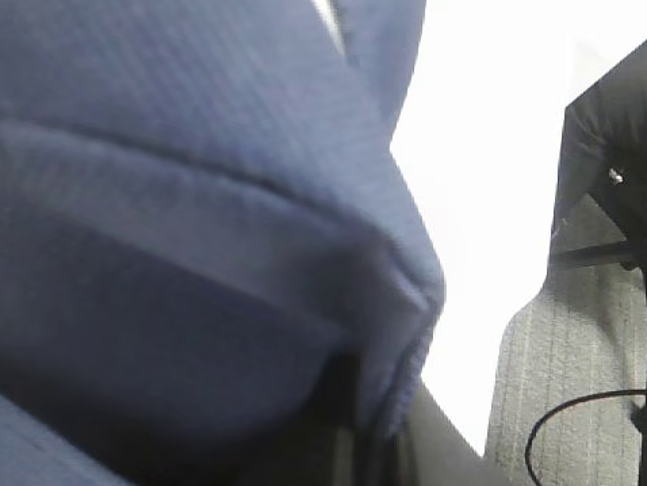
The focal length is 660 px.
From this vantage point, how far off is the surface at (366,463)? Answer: The surface at (366,463) sits about 0.095 metres away.
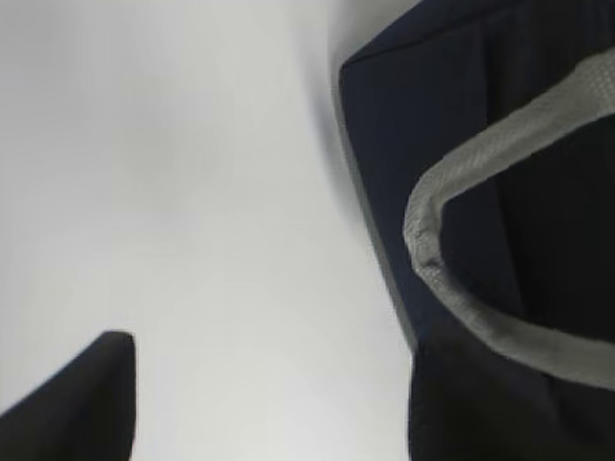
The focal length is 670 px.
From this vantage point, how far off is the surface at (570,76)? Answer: The surface at (570,76) sits about 0.234 metres away.
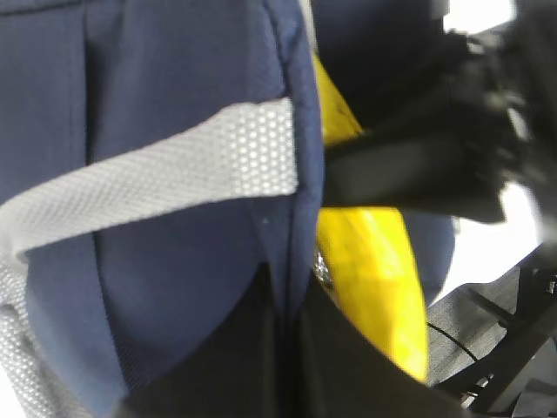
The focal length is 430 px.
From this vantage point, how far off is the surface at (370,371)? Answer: The surface at (370,371) sits about 0.068 metres away.
